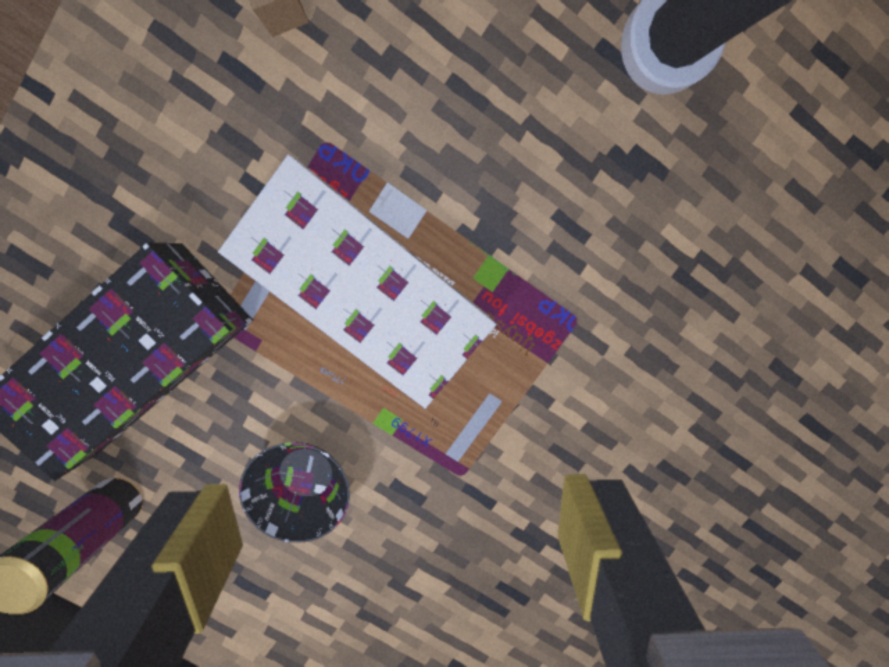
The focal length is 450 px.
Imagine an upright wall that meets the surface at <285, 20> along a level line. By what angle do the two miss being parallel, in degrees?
0°.

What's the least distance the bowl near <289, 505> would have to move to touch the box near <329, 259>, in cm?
9.8 cm.

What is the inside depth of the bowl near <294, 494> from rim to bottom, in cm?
4.2 cm.

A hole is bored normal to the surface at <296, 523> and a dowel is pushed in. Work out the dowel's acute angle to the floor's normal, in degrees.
60°.

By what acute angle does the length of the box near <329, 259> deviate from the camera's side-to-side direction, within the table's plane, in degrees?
39°.

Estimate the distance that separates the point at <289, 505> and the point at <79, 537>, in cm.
18.2 cm.

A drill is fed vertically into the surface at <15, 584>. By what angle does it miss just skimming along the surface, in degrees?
90°.

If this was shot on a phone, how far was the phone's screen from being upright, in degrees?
79°.

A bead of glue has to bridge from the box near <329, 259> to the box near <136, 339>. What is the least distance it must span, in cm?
3.7 cm.

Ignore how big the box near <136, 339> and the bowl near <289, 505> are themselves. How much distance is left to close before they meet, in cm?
10.4 cm.

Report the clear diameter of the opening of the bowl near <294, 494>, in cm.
10.6 cm.

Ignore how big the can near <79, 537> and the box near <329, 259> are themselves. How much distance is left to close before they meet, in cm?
27.9 cm.

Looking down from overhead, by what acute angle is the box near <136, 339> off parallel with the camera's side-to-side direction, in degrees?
39°.

